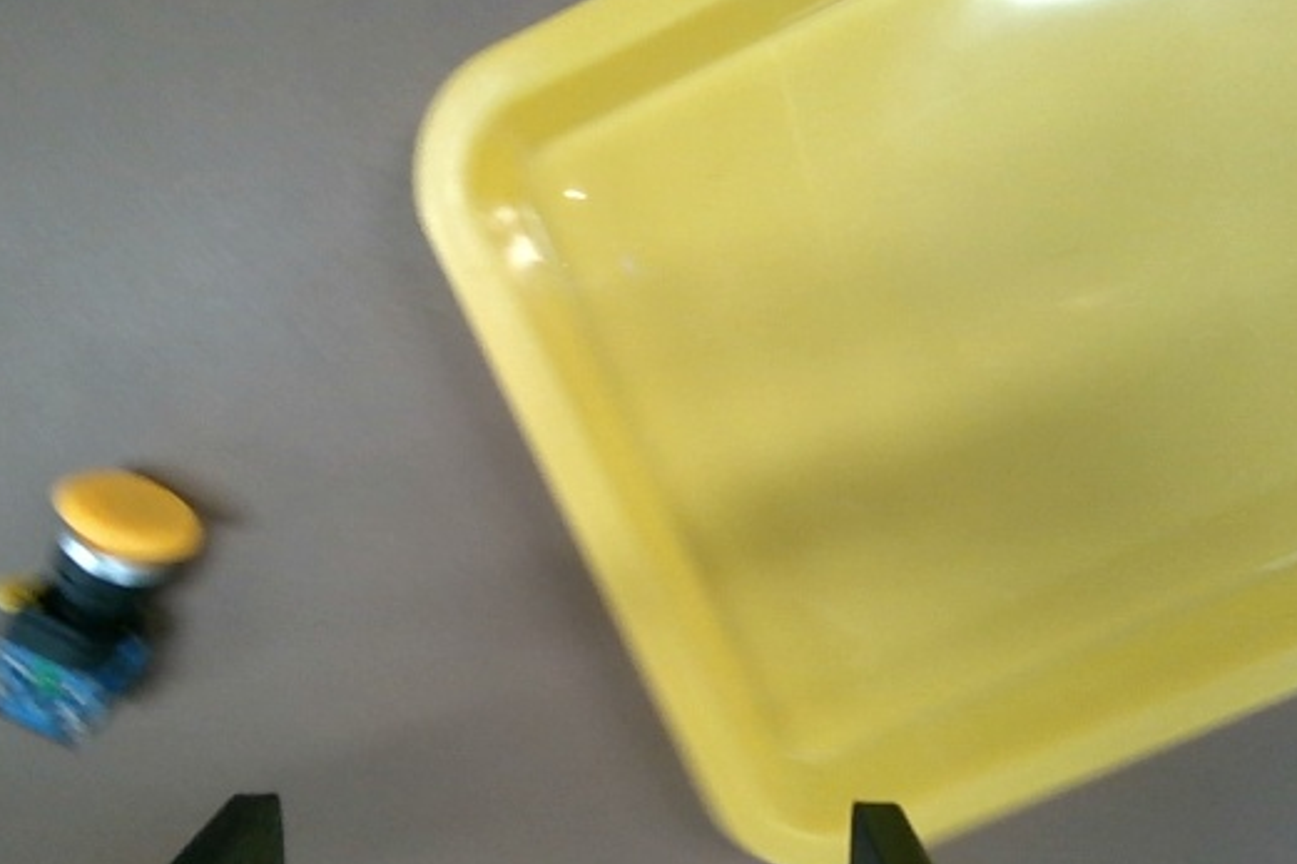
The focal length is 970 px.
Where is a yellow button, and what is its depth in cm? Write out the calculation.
Pixel: (120, 514)
Edge pixels: (52, 491), (203, 542)
Apparent size = sqrt((203 - 52)^2 + (542 - 491)^2) = 159 px
Real size: about 4.6 cm
Distance from the camera = focal length * real size / apparent size = 970 * 4.6 / 159 = 28.1 cm
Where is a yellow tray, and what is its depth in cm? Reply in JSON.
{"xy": [939, 255], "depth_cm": 28.9}
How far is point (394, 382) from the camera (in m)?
0.297
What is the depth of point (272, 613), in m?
0.314
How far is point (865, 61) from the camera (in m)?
0.277
